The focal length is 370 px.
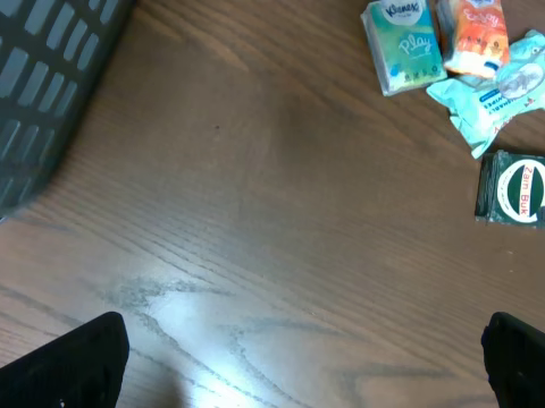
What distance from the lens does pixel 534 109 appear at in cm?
29.5

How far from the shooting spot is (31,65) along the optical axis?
206mm

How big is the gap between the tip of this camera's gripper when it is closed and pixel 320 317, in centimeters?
24.3

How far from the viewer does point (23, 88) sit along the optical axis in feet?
0.687

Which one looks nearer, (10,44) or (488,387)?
(10,44)

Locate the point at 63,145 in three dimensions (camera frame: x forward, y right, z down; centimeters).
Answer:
(30.5, -16.6, -4.6)

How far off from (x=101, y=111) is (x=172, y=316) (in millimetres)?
181

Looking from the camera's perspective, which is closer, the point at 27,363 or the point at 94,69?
the point at 27,363

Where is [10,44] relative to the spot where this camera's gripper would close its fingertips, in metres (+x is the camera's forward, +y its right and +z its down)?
(0.089, -0.131, -0.110)

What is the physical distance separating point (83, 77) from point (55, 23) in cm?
6.6

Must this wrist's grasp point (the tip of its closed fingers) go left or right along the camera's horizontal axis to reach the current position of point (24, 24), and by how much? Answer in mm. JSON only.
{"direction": "left", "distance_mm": 127}

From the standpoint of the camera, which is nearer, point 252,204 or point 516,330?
point 516,330

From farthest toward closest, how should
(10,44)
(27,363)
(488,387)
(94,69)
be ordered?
1. (488,387)
2. (94,69)
3. (10,44)
4. (27,363)

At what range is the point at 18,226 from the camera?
0.314m

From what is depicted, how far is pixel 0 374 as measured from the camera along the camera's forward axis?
2.62 inches

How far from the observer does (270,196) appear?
32.1 cm

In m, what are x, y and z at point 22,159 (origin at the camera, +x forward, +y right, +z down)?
(0.245, -0.158, -0.028)

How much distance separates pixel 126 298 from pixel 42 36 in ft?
0.669

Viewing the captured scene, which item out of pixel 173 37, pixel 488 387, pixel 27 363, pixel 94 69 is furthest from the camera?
pixel 488 387

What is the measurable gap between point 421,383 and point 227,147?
279 millimetres

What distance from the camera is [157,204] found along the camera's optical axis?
12.49 inches

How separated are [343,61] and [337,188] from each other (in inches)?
4.39

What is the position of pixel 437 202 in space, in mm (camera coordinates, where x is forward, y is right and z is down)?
(326, 151, -2)

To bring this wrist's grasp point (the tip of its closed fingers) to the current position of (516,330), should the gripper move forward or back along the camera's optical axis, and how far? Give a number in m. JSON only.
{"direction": "back", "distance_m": 0.017}

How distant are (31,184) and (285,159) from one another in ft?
0.627

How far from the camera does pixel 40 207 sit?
314 millimetres

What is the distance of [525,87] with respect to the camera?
28.9cm
